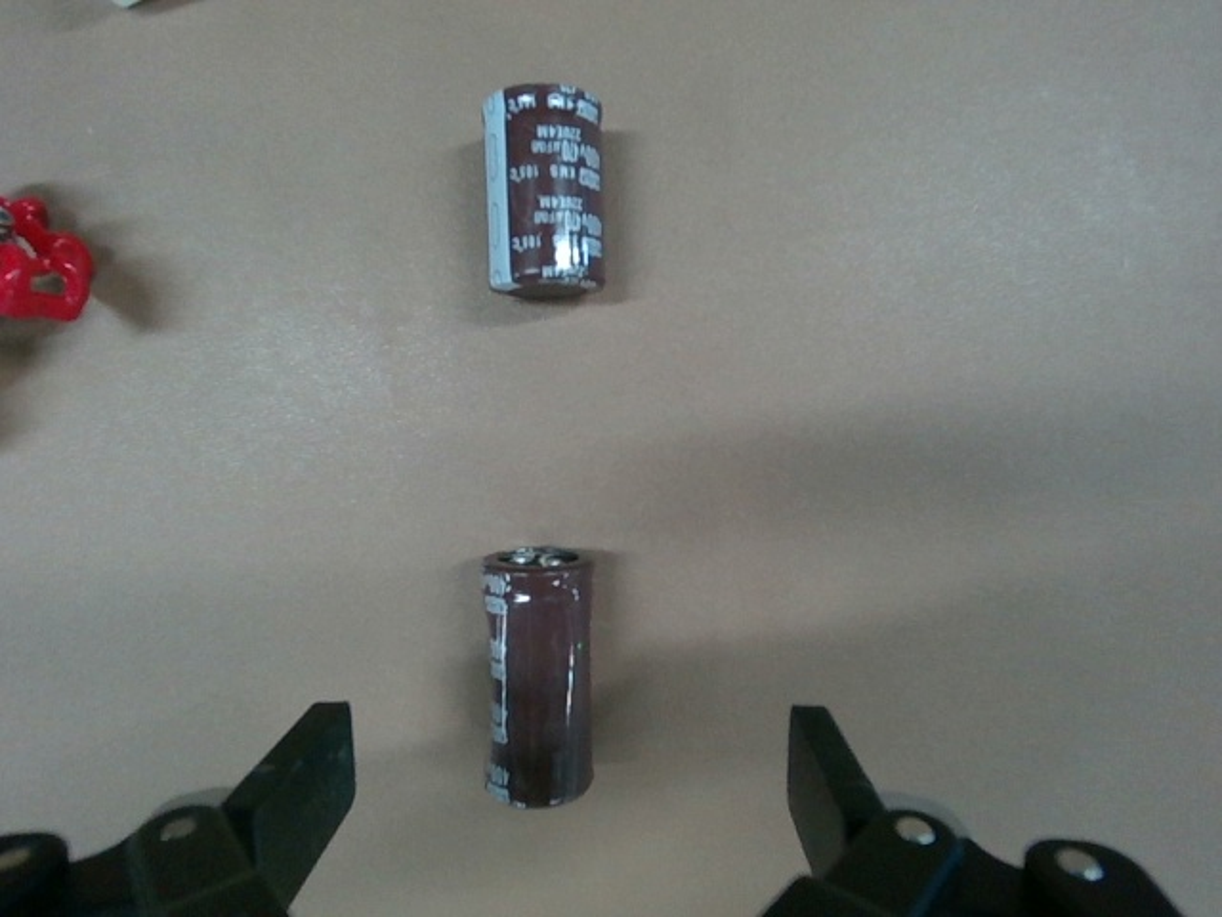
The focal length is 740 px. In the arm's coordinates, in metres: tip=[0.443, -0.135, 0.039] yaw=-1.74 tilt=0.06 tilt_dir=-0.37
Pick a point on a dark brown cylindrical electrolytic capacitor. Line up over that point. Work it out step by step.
Dark brown cylindrical electrolytic capacitor: pixel (537, 587)
Spot straight below the gripper: (575, 709)
Error right in the image ≈ -0.009 m
Error up in the image ≈ 0.032 m
Image right, in the arm's axes = (cos(yaw), sin(yaw)) = (cos(-1.74), sin(-1.74)) = (-0.168, -0.986)
Image up, in the arm's axes = (-sin(yaw), cos(yaw)) = (0.986, -0.168)
Move = error right * image right + error up * image up = -0.009 * (-0.168, -0.986) + 0.032 * (0.986, -0.168) = (0.033, 0.003) m
Goal = tip + move = (0.443, -0.135) + (0.033, 0.003) = (0.476, -0.132) m
Distance to move = sqrt(0.033^2 + 0.003^2) = 0.033 m
Lined up to begin with (within 0.02 m)? 0.033 >= 0.02, so no
